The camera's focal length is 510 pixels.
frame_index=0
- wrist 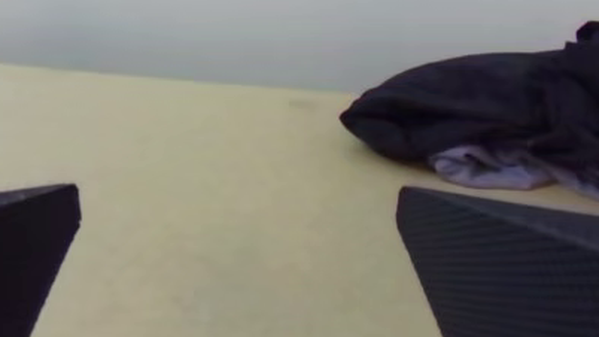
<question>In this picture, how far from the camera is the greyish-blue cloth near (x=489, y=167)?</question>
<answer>Estimated at 39.6 cm.</answer>
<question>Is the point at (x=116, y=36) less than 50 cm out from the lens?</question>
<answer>no</answer>
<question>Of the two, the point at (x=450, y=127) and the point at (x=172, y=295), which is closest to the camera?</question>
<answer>The point at (x=172, y=295) sits closer.</answer>
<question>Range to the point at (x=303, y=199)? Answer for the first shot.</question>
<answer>Depth: 37.4 cm.</answer>
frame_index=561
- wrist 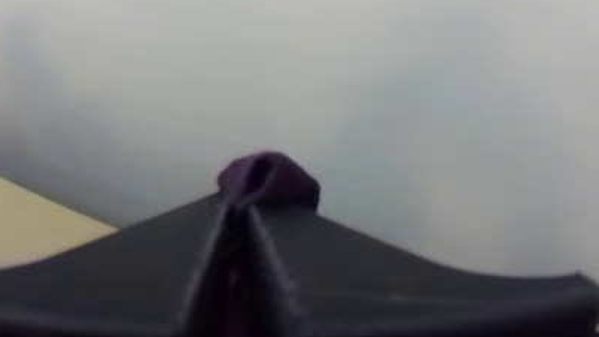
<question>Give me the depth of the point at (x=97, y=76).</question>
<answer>It's roughly 67.4 cm from the lens.</answer>
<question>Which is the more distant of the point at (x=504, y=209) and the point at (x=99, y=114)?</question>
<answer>My answer is the point at (x=99, y=114).</answer>
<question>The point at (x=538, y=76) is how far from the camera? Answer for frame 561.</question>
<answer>The depth is 47.5 cm.</answer>
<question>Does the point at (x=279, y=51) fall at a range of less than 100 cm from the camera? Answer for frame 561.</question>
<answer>yes</answer>
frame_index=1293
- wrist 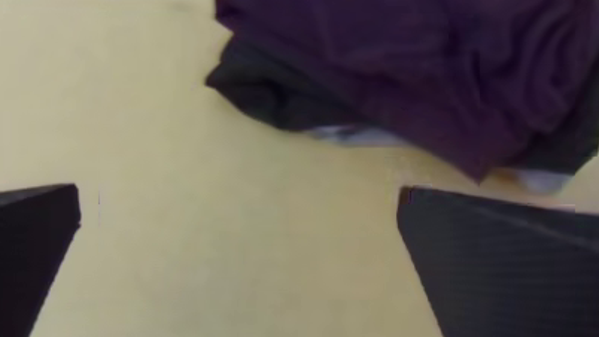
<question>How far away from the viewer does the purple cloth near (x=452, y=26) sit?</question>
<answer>It's about 31.9 cm away.</answer>
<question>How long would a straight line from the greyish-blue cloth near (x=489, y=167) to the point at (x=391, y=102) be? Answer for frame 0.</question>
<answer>Looks like 9.8 cm.</answer>
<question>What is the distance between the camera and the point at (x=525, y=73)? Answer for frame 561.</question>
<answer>47.8 cm, roughly.</answer>
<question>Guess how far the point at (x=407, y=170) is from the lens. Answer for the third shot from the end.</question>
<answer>I'd say 41.9 cm.</answer>
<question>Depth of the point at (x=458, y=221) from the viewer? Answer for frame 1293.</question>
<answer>Roughly 9.0 cm.</answer>
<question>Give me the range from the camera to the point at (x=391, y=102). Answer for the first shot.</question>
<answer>I'd say 40.9 cm.</answer>
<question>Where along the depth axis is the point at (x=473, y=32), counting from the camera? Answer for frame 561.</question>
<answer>46.9 cm or so.</answer>
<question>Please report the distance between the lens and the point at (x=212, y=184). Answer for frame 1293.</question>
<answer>Around 35.3 cm.</answer>
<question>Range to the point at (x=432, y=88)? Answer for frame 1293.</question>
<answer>It's 32.3 cm away.</answer>
